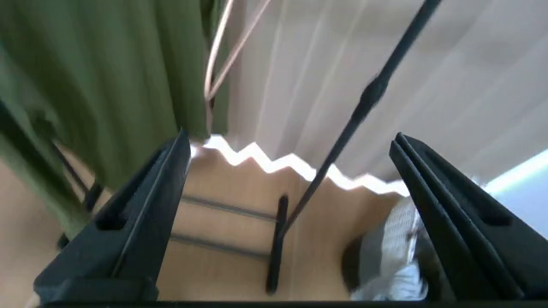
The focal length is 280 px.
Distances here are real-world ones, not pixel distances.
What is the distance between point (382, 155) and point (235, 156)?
617 mm

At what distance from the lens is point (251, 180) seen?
118.4cm

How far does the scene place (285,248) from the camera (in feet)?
3.486

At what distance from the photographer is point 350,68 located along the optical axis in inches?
34.03

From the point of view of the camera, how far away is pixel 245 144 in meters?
1.256

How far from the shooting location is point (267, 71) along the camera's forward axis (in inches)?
35.89

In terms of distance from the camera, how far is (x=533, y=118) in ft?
2.842

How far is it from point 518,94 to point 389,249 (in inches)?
23.40

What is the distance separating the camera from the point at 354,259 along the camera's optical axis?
1002mm

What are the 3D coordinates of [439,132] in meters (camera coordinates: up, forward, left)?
(0.082, 0.985, -0.593)

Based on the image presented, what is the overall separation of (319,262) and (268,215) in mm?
266

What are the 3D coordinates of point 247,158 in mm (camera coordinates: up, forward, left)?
(-16, 1231, 114)

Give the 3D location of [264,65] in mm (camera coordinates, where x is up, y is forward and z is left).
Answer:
(288, 893, 28)

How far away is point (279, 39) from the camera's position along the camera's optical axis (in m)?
0.812

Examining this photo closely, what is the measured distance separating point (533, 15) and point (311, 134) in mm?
717

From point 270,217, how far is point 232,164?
0.911 ft

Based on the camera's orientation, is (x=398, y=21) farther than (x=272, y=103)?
No

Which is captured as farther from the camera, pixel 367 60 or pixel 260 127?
pixel 260 127

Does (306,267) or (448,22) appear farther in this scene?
(306,267)

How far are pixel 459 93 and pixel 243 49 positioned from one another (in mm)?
675

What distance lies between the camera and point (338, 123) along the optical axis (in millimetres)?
1070
